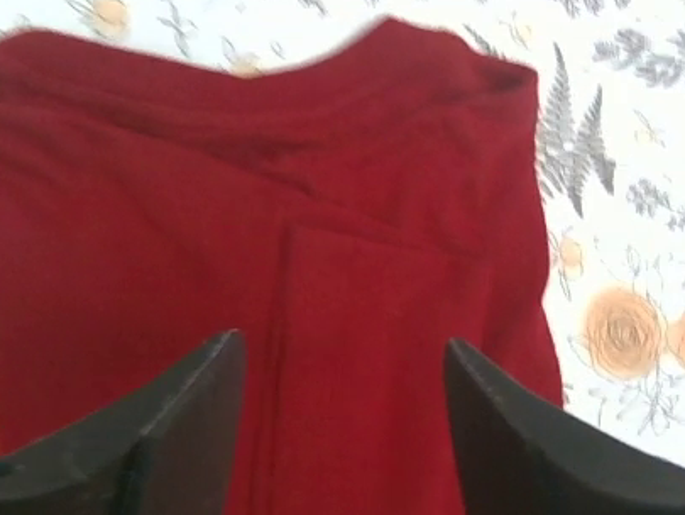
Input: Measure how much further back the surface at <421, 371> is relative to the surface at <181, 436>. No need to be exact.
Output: approximately 6 inches
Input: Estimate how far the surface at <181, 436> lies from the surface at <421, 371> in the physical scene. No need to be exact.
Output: approximately 7 inches
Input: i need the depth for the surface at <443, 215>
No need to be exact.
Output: approximately 11 inches
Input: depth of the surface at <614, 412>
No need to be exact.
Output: approximately 11 inches
